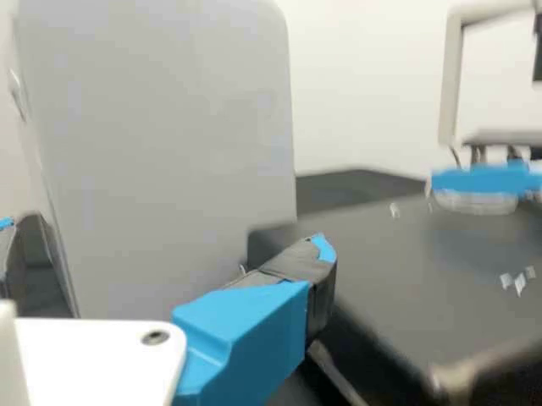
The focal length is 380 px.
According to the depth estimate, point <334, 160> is 1.324 m from the camera.
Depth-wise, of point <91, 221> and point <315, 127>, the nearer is point <91, 221>.
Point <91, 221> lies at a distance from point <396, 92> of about 1.031 m.
